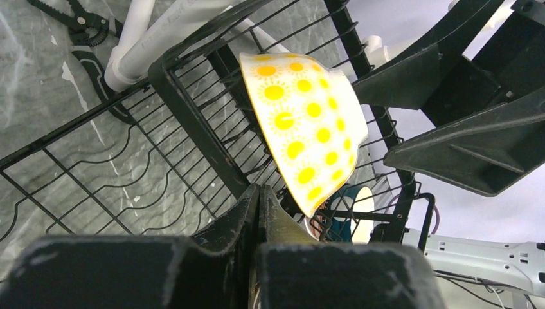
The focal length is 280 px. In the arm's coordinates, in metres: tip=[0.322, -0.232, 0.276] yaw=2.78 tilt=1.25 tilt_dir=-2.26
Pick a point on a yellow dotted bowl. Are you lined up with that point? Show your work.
Yellow dotted bowl: pixel (305, 104)
Spot straight below the gripper: (120, 205)
Offset right in the image ≈ 0.005 m
Offset up in the image ≈ 0.041 m
Image right, in the arm's axes = (cos(yaw), sin(yaw)) = (cos(2.78), sin(2.78)) = (-0.935, 0.354)
Image up, in the arm's axes = (-sin(yaw), cos(yaw)) = (-0.354, -0.935)
Move = offset right × image right + offset up × image up = 0.005 × (-0.935, 0.354) + 0.041 × (-0.354, -0.935) = (-0.019, -0.037) m
New position = tip + move = (0.322, -0.232) + (-0.019, -0.037) = (0.303, -0.269) m
Distance to move = √((-0.019)² + (-0.037)²) = 0.042 m
Lined up (within 0.02 m)? 0.042 ≥ 0.02, so no
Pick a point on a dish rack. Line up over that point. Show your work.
Dish rack: pixel (148, 178)
Spot straight below the gripper: (120, 205)
Offset right in the image ≈ 0.030 m
Offset up in the image ≈ 0.037 m
Image right, in the arm's axes = (cos(yaw), sin(yaw)) = (cos(2.78), sin(2.78)) = (-0.935, 0.354)
Image up, in the arm's axes = (-sin(yaw), cos(yaw)) = (-0.354, -0.935)
Move = offset right × image right + offset up × image up = 0.030 × (-0.935, 0.354) + 0.037 × (-0.354, -0.935) = (-0.041, -0.024) m
New position = tip + move = (0.322, -0.232) + (-0.041, -0.024) = (0.281, -0.256) m
Distance to move = √((-0.041)² + (-0.024)²) = 0.048 m
Lined up before moving (within 0.02 m)? 0.048 ≥ 0.02, so no
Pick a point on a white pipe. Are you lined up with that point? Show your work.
White pipe: pixel (189, 13)
Spot straight below the gripper: (120, 205)
Offset right in the image ≈ -0.026 m (measured in the arm's xy plane; from this camera angle, the point appears right of the landing spot)
Offset up in the image ≈ 0.128 m
Image right, in the arm's axes = (cos(yaw), sin(yaw)) = (cos(2.78), sin(2.78)) = (-0.935, 0.354)
Image up, in the arm's axes = (-sin(yaw), cos(yaw)) = (-0.354, -0.935)
Move = offset right × image right + offset up × image up = -0.026 × (-0.935, 0.354) + 0.128 × (-0.354, -0.935) = (-0.021, -0.129) m
New position = tip + move = (0.322, -0.232) + (-0.021, -0.129) = (0.301, -0.361) m
Distance to move = √((-0.021)² + (-0.129)²) = 0.131 m
Lined up (within 0.02 m)? 0.131 ≥ 0.02, so no
